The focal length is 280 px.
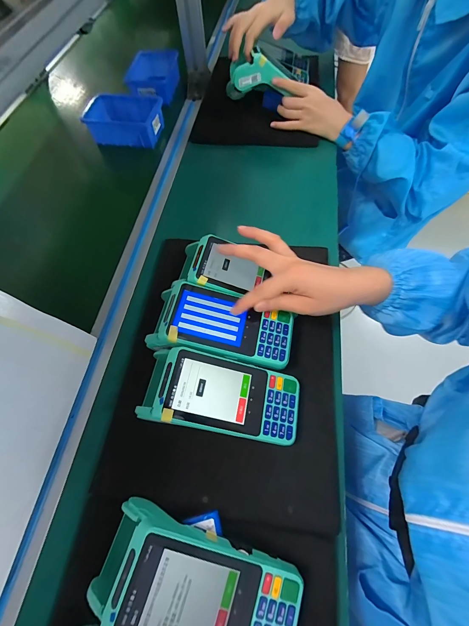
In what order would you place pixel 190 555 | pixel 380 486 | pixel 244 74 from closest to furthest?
1. pixel 190 555
2. pixel 380 486
3. pixel 244 74

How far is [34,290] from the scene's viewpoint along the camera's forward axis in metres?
0.784

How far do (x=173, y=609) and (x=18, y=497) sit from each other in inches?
10.06

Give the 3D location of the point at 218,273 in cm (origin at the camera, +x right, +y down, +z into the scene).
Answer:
(-2.0, -5.0, 35.4)

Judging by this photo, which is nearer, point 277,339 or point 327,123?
point 277,339

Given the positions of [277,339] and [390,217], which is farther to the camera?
[390,217]

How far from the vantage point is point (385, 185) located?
1.766 ft

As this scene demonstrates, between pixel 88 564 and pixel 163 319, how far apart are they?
0.249m

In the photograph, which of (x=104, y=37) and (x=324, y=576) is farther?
(x=104, y=37)

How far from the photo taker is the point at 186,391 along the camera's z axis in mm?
287

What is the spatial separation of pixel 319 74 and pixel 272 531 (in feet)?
3.210

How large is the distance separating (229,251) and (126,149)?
1.395 ft

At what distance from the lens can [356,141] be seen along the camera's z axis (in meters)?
0.528

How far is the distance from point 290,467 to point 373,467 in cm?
14.8

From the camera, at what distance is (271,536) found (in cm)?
26.9

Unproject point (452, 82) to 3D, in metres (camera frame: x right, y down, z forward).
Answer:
(0.351, -0.371, 0.457)

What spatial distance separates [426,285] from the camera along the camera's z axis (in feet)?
1.005

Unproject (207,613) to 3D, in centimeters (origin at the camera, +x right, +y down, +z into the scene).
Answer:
(-2.1, 23.2, 22.0)

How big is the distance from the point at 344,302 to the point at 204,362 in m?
0.162

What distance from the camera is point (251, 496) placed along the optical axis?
0.288 meters

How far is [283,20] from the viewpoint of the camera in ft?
1.543

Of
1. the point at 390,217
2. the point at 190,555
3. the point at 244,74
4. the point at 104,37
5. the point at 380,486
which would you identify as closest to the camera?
the point at 190,555

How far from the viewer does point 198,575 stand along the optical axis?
225 millimetres
